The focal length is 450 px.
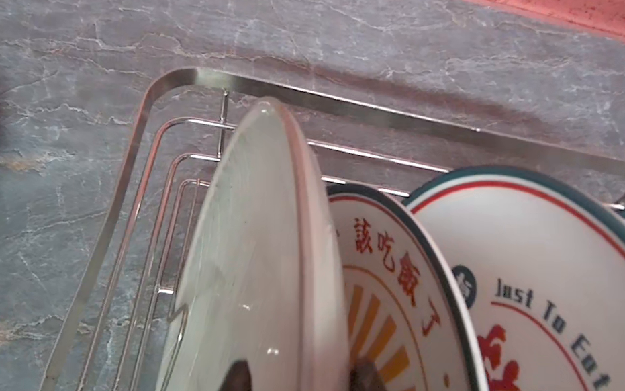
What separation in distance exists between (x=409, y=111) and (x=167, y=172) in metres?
0.20

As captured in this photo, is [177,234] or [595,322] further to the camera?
[177,234]

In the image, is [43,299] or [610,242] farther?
[43,299]

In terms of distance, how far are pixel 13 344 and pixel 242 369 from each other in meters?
0.23

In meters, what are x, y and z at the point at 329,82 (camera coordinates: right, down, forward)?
(0.013, -0.089, 0.368)

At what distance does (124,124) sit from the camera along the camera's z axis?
31.5 centimetres

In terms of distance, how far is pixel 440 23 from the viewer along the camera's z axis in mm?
419

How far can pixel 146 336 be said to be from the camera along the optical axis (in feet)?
0.89

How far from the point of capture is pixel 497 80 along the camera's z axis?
40.8cm

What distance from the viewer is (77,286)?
0.891 ft

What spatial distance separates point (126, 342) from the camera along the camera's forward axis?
0.27 meters

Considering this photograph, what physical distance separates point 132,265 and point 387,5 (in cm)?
30.7

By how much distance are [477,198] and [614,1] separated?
0.41m

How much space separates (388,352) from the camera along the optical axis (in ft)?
0.54

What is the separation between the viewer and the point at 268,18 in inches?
14.92

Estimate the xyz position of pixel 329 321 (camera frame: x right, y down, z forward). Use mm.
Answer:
(3, 22, 91)
